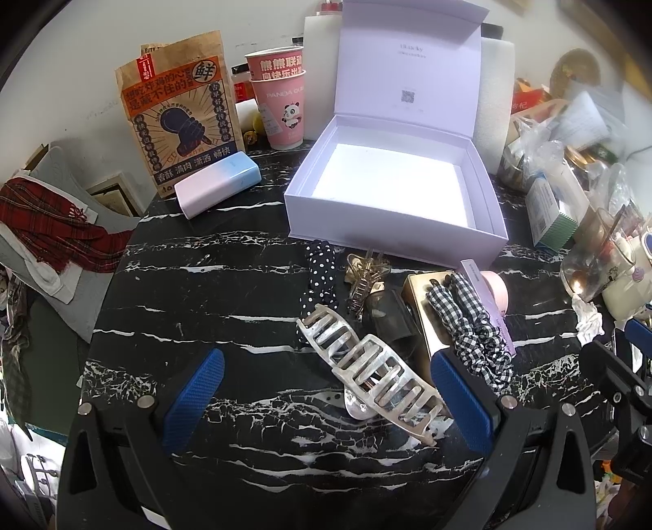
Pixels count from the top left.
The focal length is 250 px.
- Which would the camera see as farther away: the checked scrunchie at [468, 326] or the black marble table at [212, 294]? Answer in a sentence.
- I think the black marble table.
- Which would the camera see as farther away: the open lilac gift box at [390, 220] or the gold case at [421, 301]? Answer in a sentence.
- I think the open lilac gift box.
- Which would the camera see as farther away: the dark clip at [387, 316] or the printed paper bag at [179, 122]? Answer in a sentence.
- I think the printed paper bag.
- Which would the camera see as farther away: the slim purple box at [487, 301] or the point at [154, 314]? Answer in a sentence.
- I think the point at [154, 314].
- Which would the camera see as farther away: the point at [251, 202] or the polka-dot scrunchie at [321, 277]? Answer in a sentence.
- I think the point at [251, 202].
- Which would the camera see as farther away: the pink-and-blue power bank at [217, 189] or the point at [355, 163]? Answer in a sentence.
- I think the point at [355, 163].
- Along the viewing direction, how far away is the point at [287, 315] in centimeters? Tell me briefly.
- 22 cm from the camera.
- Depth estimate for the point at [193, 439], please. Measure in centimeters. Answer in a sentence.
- It's roughly 16 cm from the lens.
